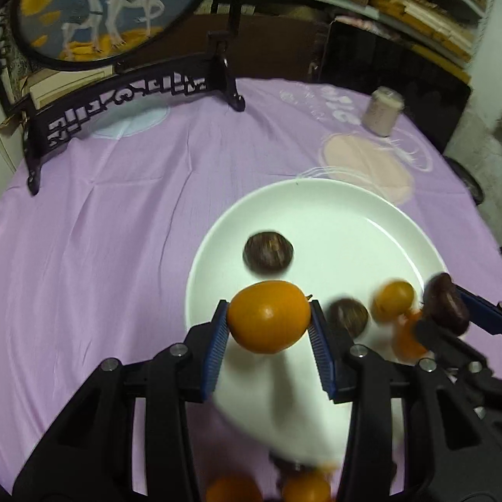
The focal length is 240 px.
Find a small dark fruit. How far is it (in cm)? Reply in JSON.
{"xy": [268, 253], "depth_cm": 18.8}
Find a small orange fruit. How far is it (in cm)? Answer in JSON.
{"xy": [268, 316], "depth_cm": 9.8}
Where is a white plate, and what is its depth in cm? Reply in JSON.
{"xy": [352, 241], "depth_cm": 23.4}
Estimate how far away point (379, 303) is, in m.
0.186
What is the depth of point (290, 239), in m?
0.222
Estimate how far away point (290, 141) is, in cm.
32.5
